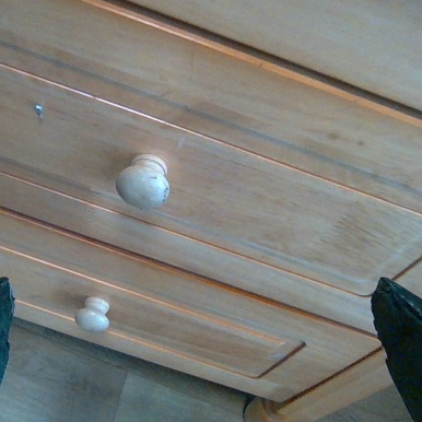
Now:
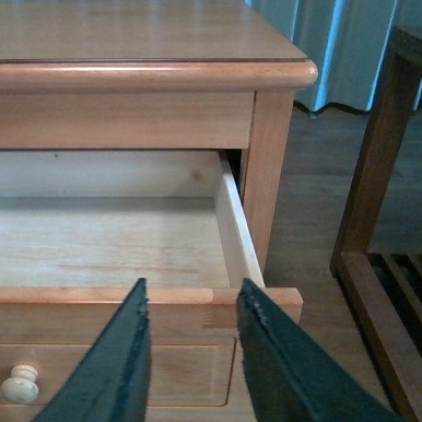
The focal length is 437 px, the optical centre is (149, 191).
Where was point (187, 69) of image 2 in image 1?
out of view
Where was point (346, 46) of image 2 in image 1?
out of view
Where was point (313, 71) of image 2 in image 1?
out of view
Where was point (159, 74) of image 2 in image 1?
out of view
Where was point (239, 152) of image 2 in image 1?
out of view
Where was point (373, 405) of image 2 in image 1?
on the gripper
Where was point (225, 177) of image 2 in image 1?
out of view
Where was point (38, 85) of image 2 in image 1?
out of view
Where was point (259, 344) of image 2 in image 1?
on the gripper
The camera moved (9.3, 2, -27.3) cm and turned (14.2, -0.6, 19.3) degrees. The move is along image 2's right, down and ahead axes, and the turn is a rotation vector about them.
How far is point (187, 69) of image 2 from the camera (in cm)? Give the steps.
Same point in image 1: out of view, so can't triangulate
Estimated depth: about 38.8 cm
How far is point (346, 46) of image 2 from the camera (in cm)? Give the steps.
Same point in image 1: out of view, so can't triangulate
Estimated depth: about 156.5 cm
